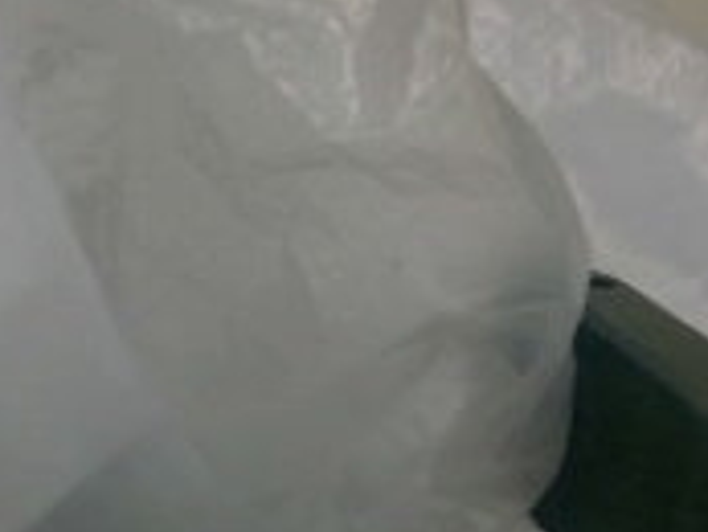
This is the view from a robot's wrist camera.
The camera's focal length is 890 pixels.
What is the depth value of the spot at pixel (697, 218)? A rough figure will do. around 17 cm
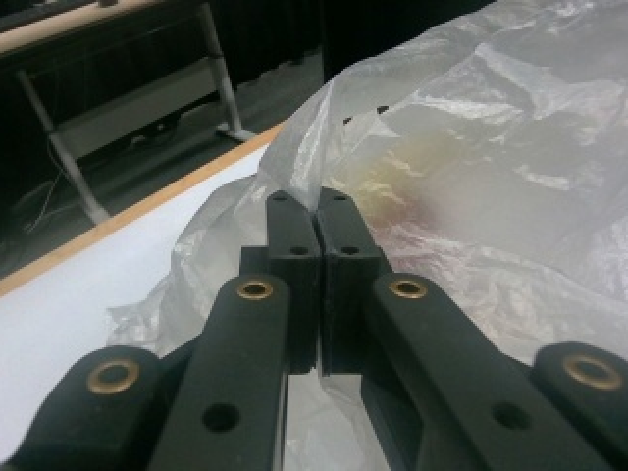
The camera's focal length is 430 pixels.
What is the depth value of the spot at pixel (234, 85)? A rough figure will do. around 239 cm
